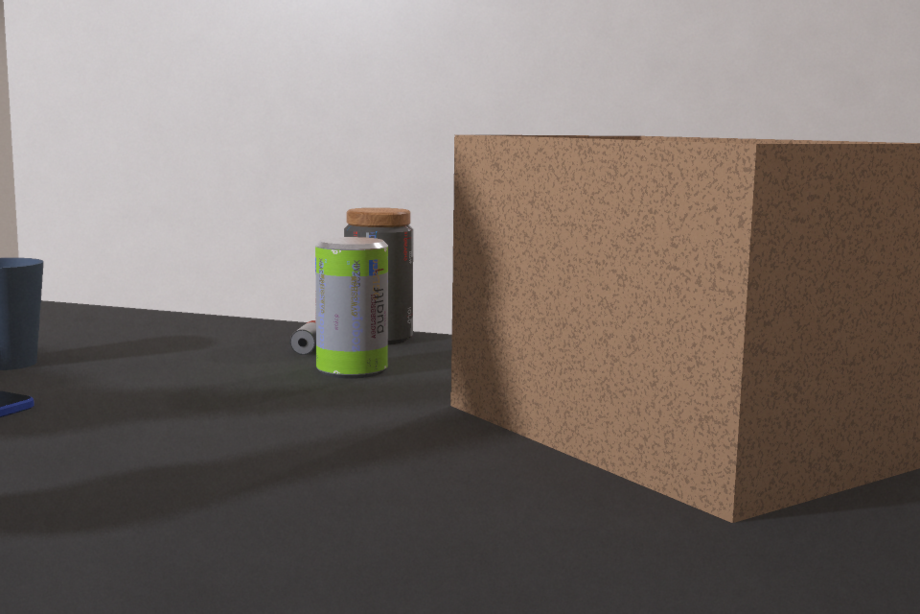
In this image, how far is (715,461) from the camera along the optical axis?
618 millimetres

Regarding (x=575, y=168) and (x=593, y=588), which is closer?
(x=593, y=588)

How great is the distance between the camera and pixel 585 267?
70.1cm

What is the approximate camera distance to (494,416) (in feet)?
2.643

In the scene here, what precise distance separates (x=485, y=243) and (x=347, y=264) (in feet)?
0.567

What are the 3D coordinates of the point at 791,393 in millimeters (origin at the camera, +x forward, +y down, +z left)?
(623, 52, -198)

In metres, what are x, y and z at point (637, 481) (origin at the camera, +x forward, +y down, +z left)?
(0.676, 0.113, -0.116)

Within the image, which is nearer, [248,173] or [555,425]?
[555,425]

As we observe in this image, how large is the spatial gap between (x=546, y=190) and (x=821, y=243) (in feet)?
0.638

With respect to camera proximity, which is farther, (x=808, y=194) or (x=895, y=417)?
(x=895, y=417)

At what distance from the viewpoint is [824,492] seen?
0.658 meters

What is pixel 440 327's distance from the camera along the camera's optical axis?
142.6 cm

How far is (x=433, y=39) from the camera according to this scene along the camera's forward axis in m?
1.363

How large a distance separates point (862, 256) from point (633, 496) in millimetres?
205

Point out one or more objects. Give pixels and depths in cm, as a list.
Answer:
- can (352, 306): 92.7 cm

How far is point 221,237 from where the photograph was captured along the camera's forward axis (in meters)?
1.515

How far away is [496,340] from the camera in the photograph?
2.604ft

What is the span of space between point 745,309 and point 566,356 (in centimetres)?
16.5
